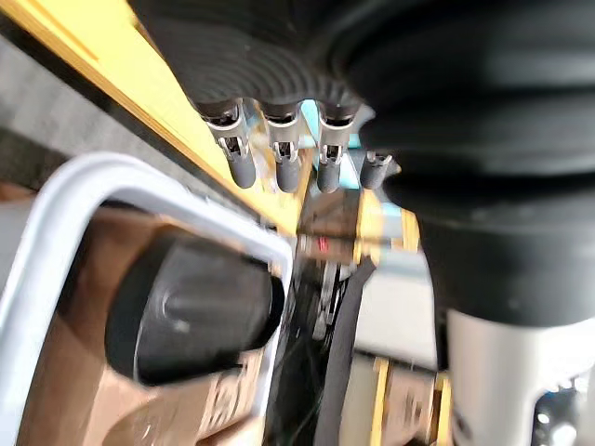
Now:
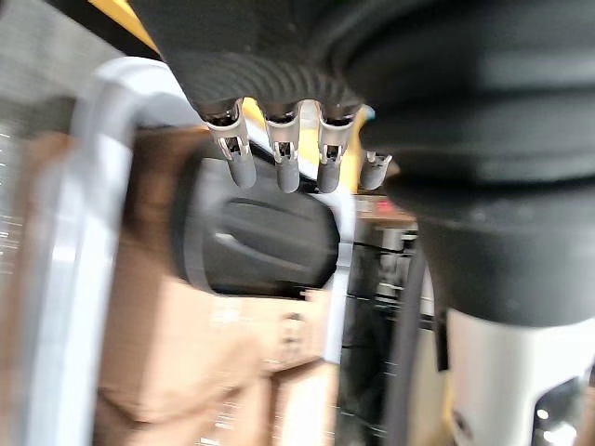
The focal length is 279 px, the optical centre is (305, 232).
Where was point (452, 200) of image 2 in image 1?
on the gripper
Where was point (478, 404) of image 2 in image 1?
on the gripper
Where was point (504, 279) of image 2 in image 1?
on the gripper
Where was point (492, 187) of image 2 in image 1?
on the gripper
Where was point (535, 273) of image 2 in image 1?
on the gripper
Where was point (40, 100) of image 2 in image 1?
out of view
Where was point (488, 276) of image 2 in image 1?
on the gripper
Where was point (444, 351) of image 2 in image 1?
on the gripper
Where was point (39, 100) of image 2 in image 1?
out of view
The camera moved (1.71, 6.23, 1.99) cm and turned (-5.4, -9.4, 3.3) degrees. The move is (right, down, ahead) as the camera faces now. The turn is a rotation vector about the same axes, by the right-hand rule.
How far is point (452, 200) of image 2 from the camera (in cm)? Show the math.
Same point in image 1: it moves with the camera, so can't triangulate
Depth ≈ 5.1 cm
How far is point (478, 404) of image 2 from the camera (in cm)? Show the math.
Same point in image 1: it moves with the camera, so can't triangulate
Depth ≈ 6.0 cm
